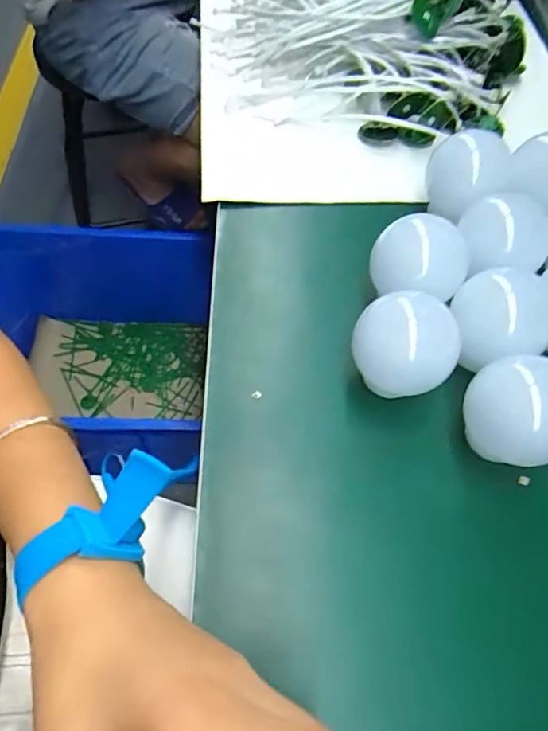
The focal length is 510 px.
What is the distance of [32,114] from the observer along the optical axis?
43.69 inches

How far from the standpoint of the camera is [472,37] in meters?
0.472

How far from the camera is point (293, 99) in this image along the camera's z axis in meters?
0.469

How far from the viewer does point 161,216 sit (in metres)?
1.141

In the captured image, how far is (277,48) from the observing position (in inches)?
18.94

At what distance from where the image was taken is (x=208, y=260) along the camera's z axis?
0.985 m

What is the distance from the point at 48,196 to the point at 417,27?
103.0cm

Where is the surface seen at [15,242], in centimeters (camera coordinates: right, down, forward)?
(-52.4, -24.9, 102.6)

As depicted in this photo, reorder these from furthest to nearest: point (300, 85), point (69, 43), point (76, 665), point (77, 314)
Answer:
point (77, 314) → point (69, 43) → point (300, 85) → point (76, 665)

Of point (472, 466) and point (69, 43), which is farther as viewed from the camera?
point (69, 43)

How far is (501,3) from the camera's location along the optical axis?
47.7 centimetres

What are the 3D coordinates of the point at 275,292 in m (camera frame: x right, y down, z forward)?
(0.001, -0.052, 0.363)

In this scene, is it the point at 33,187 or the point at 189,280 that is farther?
the point at 33,187

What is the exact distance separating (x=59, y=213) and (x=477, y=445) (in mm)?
1230

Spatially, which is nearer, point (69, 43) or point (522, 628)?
point (522, 628)

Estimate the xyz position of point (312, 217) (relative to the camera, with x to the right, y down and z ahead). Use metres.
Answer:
(0.031, -0.116, 0.402)

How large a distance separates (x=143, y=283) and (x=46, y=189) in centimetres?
39.6

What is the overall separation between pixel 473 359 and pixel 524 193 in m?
0.139

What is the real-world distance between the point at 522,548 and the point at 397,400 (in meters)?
0.119

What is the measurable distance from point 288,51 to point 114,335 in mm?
796

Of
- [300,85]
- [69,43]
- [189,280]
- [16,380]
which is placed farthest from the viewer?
[189,280]

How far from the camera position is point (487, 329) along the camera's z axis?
0.303 meters

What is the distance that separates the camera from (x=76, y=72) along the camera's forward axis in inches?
32.63
